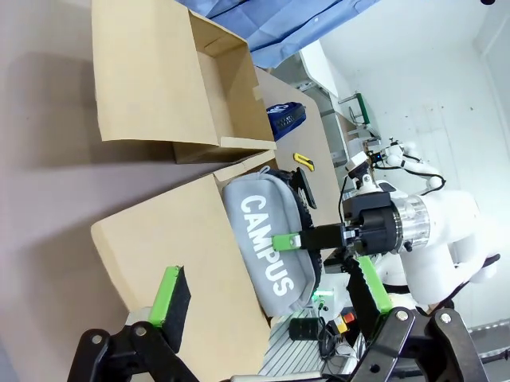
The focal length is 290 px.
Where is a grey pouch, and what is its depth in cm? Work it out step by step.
Pixel: (260, 207)
Opposite edges: (250, 174), (295, 309)
Apparent size = sqrt((295 - 250)^2 + (309 - 174)^2) = 142 px
Actual size: about 20.9 cm
Distance = focal length * actual size / apparent size = 290 * 20.9 / 142 = 42.7 cm
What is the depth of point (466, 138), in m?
2.474
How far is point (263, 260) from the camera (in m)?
0.402
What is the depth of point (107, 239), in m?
0.200
